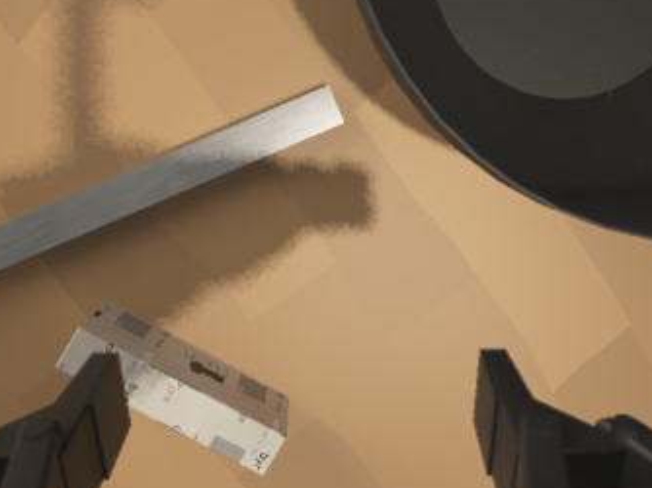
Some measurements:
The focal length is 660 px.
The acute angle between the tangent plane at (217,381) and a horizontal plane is 90°.
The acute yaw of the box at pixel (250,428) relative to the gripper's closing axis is 31°.
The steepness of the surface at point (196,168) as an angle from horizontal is 0°.
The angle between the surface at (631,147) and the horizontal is 56°.
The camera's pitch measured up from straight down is 9°.
